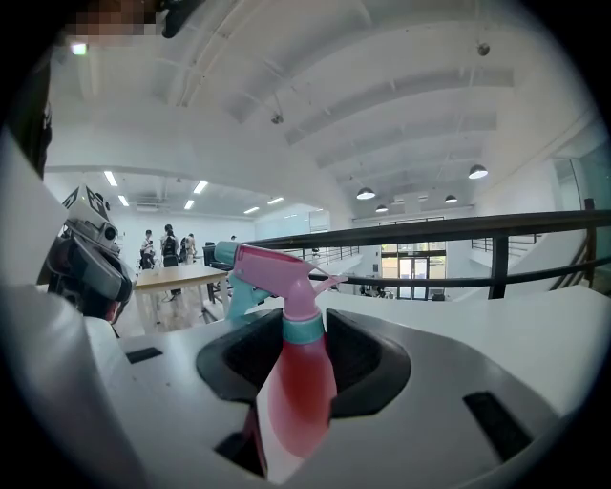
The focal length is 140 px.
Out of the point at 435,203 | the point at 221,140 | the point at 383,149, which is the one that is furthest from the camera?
the point at 435,203

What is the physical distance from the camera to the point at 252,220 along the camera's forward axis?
7360 mm

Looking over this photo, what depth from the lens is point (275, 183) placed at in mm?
3494

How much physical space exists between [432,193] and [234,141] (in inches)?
299.33

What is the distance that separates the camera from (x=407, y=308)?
0.403 metres

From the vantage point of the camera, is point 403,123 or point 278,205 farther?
point 278,205

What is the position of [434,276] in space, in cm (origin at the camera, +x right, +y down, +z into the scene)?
(591.4, 160.2, 526.0)

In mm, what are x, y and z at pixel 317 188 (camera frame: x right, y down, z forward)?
(383, -1866, 4872)

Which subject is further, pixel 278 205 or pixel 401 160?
pixel 278 205

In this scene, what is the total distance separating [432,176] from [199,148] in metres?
7.520

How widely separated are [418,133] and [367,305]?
16.377ft

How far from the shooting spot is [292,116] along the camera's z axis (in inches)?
108.80

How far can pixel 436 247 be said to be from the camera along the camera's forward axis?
208.63 inches

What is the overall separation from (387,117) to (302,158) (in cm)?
267.3

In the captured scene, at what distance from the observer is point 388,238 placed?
0.574 m

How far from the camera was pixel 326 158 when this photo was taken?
4619 mm

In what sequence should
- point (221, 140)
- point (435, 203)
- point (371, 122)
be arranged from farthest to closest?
point (435, 203) → point (371, 122) → point (221, 140)

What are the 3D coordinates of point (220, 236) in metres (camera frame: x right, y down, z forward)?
(-4.197, -0.263, 6.395)

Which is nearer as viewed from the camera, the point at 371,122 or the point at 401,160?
the point at 371,122

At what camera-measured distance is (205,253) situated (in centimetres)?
260.6

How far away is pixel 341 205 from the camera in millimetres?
6282

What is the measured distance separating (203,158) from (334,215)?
496.0 cm

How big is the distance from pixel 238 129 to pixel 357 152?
11.529 feet
